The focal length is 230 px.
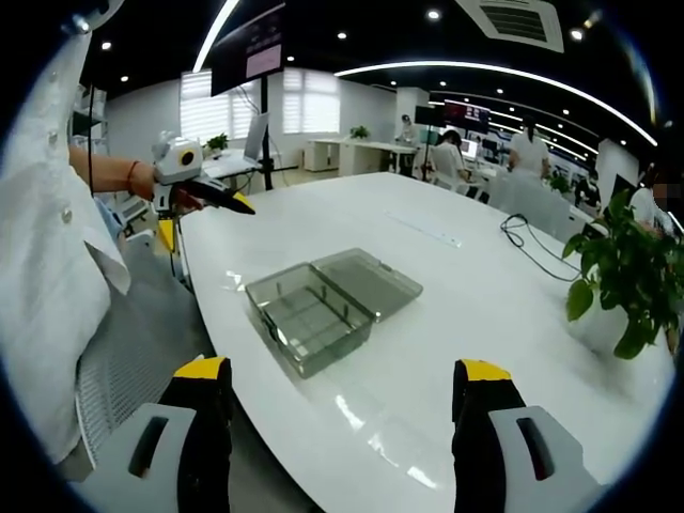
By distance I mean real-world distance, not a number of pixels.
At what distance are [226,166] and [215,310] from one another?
91.0 centimetres

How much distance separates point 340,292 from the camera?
32.8 cm

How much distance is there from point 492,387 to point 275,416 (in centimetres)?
21.7

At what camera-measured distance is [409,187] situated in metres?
1.041

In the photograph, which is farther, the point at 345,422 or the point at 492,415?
the point at 345,422

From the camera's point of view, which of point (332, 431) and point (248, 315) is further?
point (248, 315)

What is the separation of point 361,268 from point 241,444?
0.333 meters

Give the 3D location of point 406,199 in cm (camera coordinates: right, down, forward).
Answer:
(25.9, -25.2, 86.4)

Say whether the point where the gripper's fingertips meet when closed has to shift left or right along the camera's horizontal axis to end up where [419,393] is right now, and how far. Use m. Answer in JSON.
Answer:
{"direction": "right", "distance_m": 0.089}

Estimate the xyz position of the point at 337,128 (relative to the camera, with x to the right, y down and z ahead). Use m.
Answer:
(-0.137, -3.461, 5.164)

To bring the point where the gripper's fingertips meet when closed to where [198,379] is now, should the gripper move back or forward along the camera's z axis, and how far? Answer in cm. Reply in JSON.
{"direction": "back", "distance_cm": 2.4}

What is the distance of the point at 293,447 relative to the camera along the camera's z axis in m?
0.172

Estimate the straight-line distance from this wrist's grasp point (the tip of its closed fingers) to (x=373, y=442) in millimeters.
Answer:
142

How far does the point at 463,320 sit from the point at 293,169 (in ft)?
17.558

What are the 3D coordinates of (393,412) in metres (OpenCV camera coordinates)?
(0.058, 0.170, 0.211)

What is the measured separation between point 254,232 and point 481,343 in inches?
22.43

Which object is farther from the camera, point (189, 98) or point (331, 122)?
point (331, 122)

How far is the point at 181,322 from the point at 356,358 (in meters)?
0.268

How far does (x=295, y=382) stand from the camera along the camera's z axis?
0.242 m

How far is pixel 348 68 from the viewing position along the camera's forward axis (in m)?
4.142

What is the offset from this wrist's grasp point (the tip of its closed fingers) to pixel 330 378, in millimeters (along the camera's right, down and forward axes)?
(-18, 81, 124)

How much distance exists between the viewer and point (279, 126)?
4371mm

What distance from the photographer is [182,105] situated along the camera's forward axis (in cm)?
294.4

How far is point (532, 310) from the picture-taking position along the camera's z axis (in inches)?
13.23

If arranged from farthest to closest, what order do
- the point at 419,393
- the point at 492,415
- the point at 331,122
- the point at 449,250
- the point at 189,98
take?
the point at 331,122
the point at 189,98
the point at 449,250
the point at 419,393
the point at 492,415

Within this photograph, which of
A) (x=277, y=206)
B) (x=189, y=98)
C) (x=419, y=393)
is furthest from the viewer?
(x=189, y=98)

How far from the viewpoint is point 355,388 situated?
0.782 feet
